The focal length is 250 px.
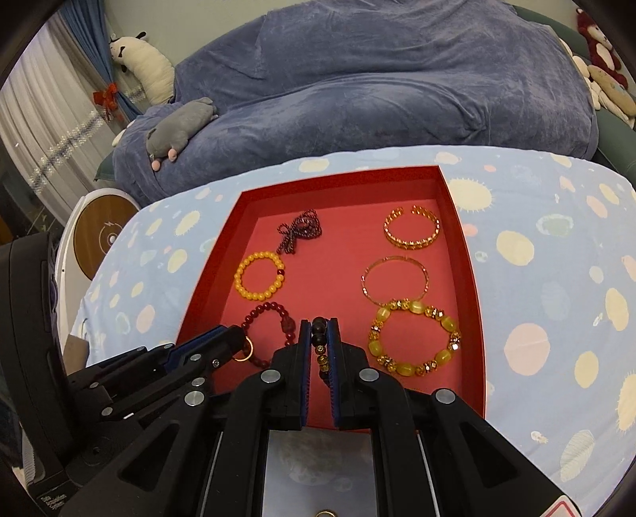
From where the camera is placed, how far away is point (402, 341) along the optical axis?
0.598ft

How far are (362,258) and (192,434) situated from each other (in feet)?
0.709

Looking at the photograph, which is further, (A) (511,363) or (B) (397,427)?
(A) (511,363)

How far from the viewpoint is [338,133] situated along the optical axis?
0.694 meters

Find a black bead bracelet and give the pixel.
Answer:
(320, 338)

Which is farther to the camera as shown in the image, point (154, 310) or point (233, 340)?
point (154, 310)

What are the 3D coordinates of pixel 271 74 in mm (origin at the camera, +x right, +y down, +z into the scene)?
(-237, -946, 921)

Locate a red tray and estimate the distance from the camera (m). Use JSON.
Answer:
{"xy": [462, 278], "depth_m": 0.167}

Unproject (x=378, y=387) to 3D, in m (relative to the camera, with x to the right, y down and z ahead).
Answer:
(0.018, 0.037, 0.068)

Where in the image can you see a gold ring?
(243, 352)

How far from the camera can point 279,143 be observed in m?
0.749

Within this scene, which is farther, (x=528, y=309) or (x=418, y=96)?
(x=418, y=96)

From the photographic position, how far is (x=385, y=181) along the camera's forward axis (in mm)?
253

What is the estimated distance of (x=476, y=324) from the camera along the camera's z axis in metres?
0.131

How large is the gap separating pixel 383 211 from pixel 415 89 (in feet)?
2.122

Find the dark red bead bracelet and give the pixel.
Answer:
(262, 310)

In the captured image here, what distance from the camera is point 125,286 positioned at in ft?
1.175

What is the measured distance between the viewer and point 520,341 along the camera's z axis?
0.146m

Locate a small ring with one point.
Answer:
[325,514]

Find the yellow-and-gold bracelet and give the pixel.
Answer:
[413, 338]

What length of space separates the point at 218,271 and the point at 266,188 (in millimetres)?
115

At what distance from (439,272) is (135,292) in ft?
1.459

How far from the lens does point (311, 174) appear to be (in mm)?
359
